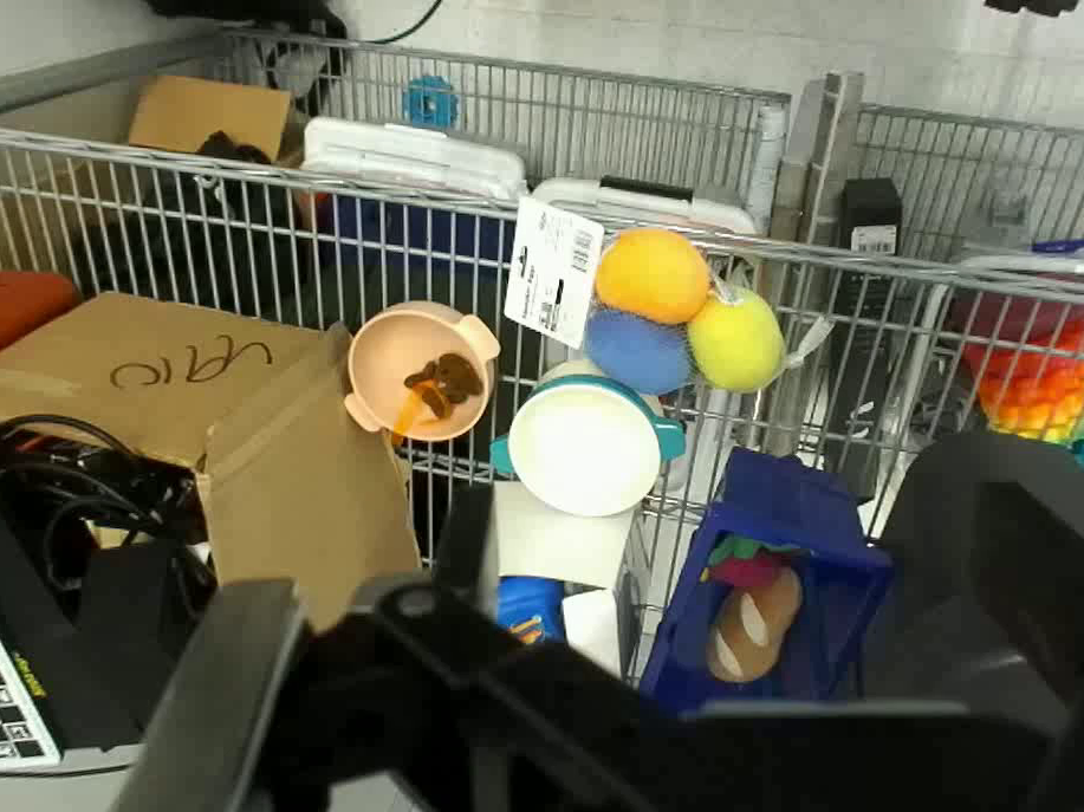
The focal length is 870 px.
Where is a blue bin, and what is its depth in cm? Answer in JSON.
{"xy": [785, 506], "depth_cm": 64.4}
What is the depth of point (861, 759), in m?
0.09
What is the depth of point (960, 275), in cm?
63.6
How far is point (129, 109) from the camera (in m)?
1.13
